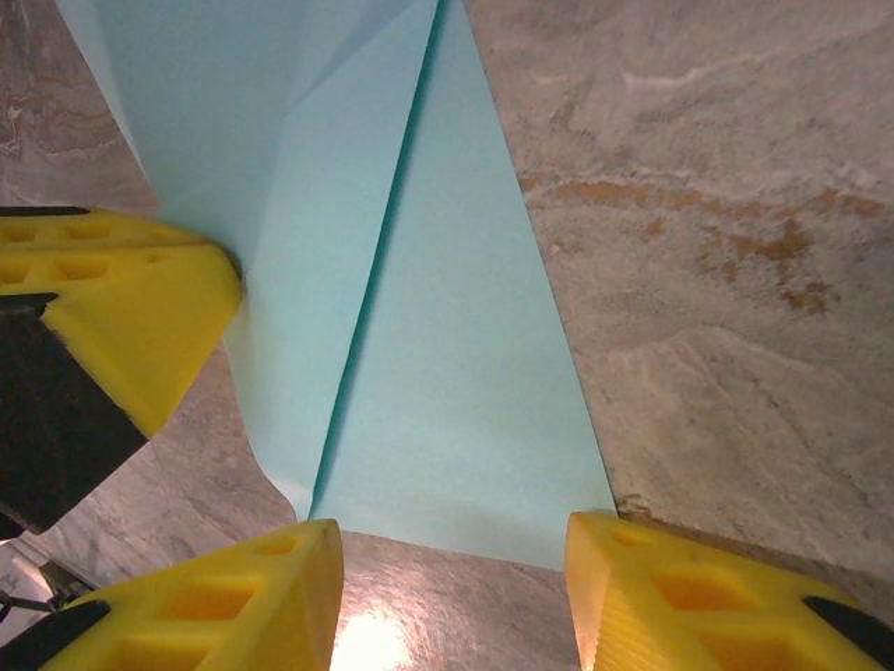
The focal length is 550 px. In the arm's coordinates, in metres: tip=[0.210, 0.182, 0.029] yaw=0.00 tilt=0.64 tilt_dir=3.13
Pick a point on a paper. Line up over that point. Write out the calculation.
Paper: pixel (411, 399)
Where the gripper would land: (507, 488)
Error right in the picture ≈ -0.023 m
Error up in the picture ≈ 0.012 m
Picture right, in the arm's axes = (cos(yaw), sin(yaw)) = (cos(0.00), sin(0.00)) = (1.000, 0.000)
Picture up, in the arm's axes = (-sin(yaw), cos(yaw)) = (0.000, 1.000)
Move = error right · picture right + error up · picture up = -0.023 · (1.000, 0.000) + 0.012 · (0.000, 1.000) = (-0.023, 0.012) m
Goal = tip + move = (0.210, 0.182) + (-0.023, 0.012) = (0.187, 0.194) m
Distance to move = √((-0.023)² + 0.012²) = 0.026 m
Lined up already (within 0.02 m)? 0.026 ≥ 0.02, so no
